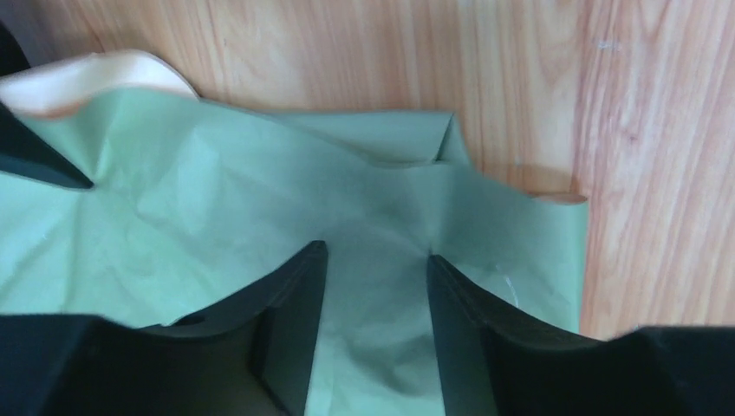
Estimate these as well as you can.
In the gripper's forward direction, the gap from the tips to the paper located at 230,184 measures 2.6 centimeters.
The side of the gripper that the paper located at 230,184 is on is the left.
